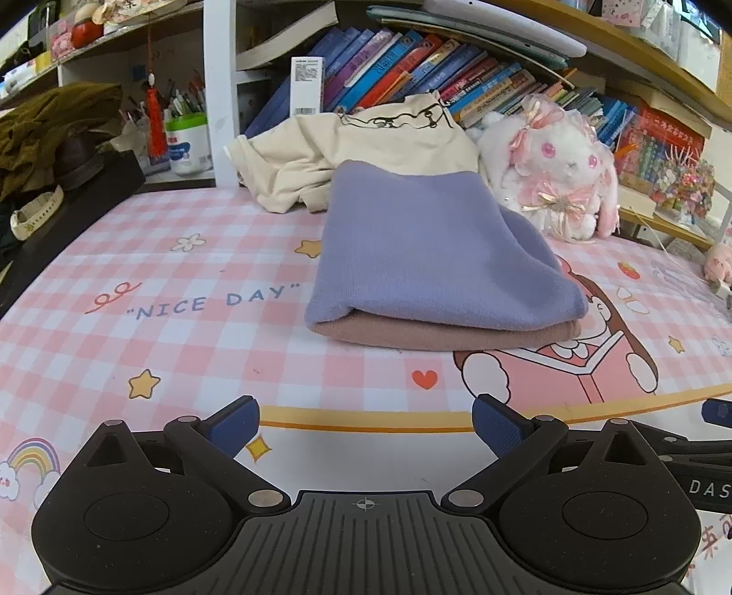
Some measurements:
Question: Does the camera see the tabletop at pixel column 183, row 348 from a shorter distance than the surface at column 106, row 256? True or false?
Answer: true

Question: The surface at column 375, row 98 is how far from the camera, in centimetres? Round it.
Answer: The depth is 43cm.

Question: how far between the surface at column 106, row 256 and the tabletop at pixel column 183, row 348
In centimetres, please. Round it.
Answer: ~21cm

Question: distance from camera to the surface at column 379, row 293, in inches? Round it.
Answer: Its depth is about 8in.

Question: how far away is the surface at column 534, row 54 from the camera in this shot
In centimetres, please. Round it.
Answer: It's roughly 32cm from the lens.

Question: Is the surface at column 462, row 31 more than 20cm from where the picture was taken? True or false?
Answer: true

